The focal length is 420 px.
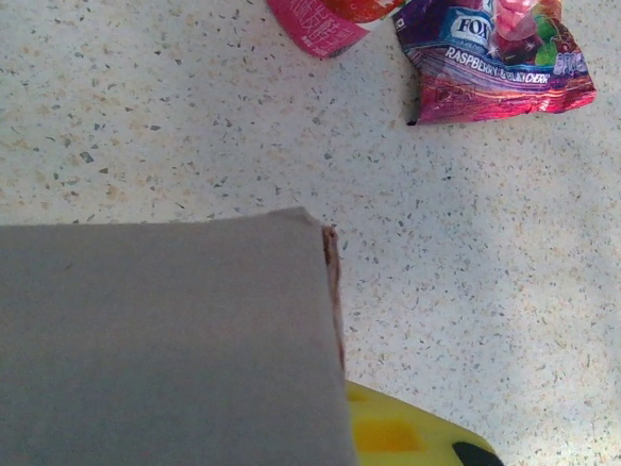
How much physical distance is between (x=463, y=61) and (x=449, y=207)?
0.242 feet

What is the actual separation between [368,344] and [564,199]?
0.173 meters

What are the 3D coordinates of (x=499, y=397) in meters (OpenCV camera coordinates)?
(0.104, 0.090, 0.226)

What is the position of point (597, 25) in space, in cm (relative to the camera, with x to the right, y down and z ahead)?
(21.2, -15.4, 31.3)

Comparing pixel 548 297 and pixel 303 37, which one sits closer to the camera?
pixel 303 37

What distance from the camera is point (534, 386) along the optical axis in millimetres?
238

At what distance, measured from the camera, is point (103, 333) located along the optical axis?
0.050 m

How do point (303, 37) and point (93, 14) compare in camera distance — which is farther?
point (303, 37)

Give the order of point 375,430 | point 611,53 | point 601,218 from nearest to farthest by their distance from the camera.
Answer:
1. point 375,430
2. point 601,218
3. point 611,53

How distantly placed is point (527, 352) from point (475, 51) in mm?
168

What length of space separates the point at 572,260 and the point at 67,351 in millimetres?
294

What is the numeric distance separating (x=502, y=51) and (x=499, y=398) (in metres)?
0.186

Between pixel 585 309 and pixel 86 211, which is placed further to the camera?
pixel 585 309

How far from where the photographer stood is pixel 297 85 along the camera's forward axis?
0.198 metres

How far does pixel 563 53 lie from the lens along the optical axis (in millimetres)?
237

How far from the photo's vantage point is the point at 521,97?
230 mm

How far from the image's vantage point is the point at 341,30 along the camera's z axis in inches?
6.94

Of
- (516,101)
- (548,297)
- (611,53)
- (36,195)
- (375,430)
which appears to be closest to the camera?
(375,430)

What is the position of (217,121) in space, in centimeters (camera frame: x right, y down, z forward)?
(-4.0, -4.7, 17.9)

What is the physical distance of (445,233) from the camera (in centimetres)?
22.4

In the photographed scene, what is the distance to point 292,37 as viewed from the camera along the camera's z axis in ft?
0.644

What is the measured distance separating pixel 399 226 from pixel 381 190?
0.79 inches

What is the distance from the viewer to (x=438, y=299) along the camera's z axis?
21.7 centimetres
